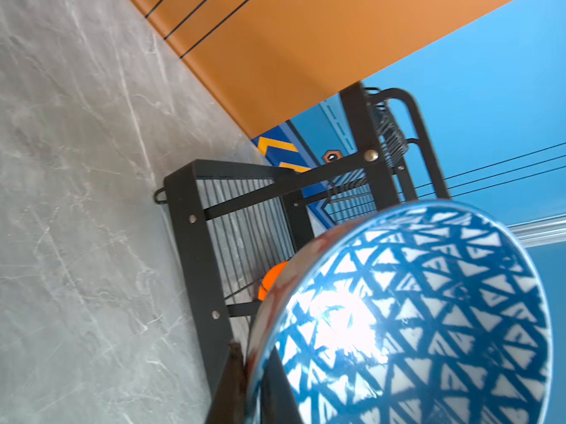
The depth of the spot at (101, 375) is 23.3 cm.
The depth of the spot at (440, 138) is 59.9 cm.
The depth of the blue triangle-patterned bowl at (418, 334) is 13.8 cm.
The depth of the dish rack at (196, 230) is 29.2 cm.
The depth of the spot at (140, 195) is 30.6 cm.
